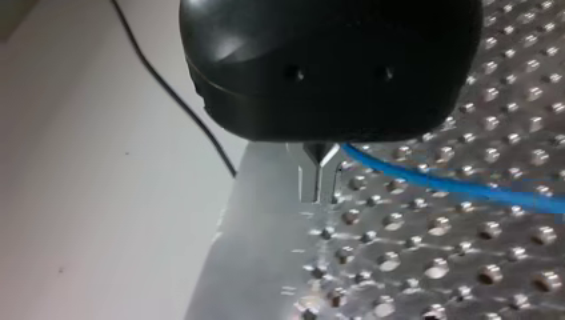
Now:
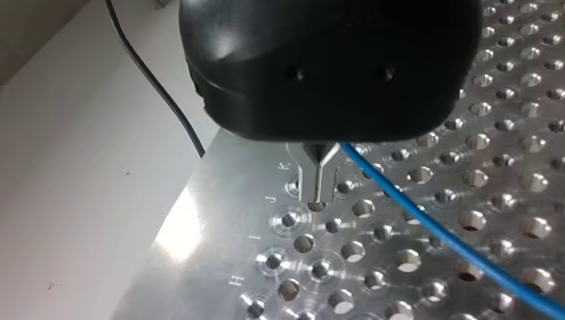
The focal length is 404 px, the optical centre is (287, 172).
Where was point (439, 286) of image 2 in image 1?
[465, 290]
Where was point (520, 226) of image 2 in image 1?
[529, 234]
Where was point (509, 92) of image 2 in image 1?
[514, 106]
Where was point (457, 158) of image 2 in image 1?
[471, 171]
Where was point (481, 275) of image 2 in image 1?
[500, 279]
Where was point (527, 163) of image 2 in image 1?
[532, 176]
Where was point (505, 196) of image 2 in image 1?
[514, 208]
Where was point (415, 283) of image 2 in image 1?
[443, 288]
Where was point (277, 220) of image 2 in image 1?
[316, 234]
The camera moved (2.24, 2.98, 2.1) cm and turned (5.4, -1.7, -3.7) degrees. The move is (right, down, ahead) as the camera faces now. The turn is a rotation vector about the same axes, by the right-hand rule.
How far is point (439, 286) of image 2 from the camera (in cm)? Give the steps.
In image 1: (465, 290)
Lens distortion: small
With the camera's turn undone = (465, 290) rotated by (-5.4, 1.7, 3.7) degrees = (476, 347)
Disparity in y = 347 - 286 = 61 px
Pixels from centre = 347 - 172 = 175 px
Depth = (focal length · move down - pixels from centre · move ahead) / disparity = (404 · 2.98 - 175 · 2.1) / 61 = (1203.92 - 367.5) / 61 = 836.42 / 61 = 13.7 cm
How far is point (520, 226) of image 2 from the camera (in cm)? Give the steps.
In image 1: (529, 234)
Lens distortion: small
With the camera's turn undone = (529, 234) rotated by (-5.4, 1.7, 3.7) degrees = (545, 292)
Disparity in y = 292 - 226 = 66 px
Pixels from centre = 292 - 172 = 120 px
Depth = (focal length · move down - pixels from centre · move ahead) / disparity = (404 · 2.98 - 120 · 2.1) / 66 = (1203.92 - 252) / 66 = 951.92 / 66 = 14.4 cm
